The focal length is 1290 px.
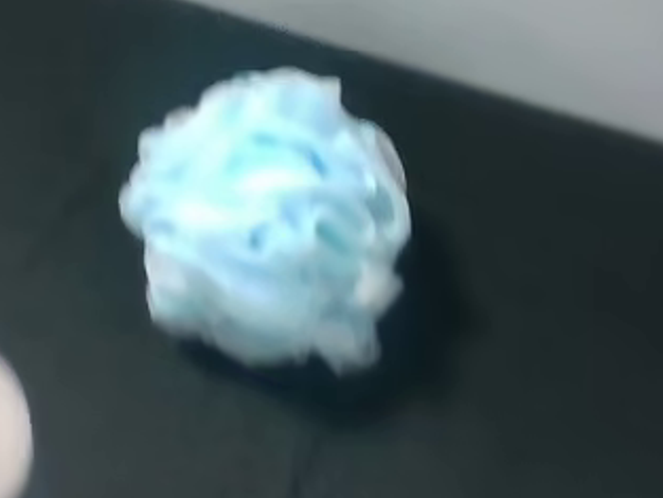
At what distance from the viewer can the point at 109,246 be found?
0.701 meters

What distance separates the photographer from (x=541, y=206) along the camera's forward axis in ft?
2.309

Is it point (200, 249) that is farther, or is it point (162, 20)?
point (162, 20)

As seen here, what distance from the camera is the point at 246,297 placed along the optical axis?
59.7 centimetres

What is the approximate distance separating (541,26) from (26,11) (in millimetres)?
326

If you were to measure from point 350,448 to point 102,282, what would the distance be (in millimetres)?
165

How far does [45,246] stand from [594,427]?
0.305 m

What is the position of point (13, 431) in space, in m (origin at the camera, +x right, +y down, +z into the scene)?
(-0.071, 0.041, 0.288)

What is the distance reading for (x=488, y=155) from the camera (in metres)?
0.725

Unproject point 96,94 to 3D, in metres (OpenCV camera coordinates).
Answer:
(-0.140, -0.092, 0.765)

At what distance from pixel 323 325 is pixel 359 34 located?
0.752 feet

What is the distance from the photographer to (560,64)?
0.717 metres

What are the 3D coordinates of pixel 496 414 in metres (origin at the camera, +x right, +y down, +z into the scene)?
(0.080, 0.081, 0.634)

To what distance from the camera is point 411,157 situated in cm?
72.7

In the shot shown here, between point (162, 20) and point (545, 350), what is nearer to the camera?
point (545, 350)

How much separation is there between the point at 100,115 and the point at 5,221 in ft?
0.290

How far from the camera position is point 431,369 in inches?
25.56

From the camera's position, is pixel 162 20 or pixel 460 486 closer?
pixel 460 486

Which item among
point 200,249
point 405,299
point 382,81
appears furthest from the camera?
point 382,81

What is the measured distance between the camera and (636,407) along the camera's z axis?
633 millimetres

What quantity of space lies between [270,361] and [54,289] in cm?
12.7

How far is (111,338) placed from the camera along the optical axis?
2.194ft

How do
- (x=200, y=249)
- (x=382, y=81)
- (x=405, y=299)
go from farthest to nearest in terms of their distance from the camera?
(x=382, y=81)
(x=405, y=299)
(x=200, y=249)
